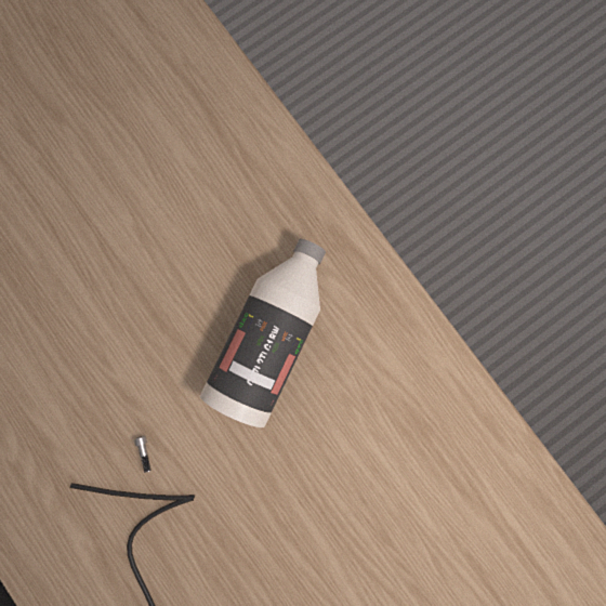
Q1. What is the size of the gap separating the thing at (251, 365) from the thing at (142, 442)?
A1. Roughly 8 cm

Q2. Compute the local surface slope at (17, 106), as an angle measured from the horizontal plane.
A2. Roughly 0 deg

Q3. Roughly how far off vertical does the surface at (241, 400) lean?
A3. Roughly 79 deg

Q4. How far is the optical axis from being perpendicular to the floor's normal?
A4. Roughly 84 deg

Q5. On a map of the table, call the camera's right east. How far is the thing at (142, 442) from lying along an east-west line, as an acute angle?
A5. Roughly 74 deg

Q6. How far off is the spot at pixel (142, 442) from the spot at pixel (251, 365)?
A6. Roughly 15 cm

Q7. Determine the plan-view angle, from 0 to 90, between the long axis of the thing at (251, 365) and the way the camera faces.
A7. Roughly 24 deg

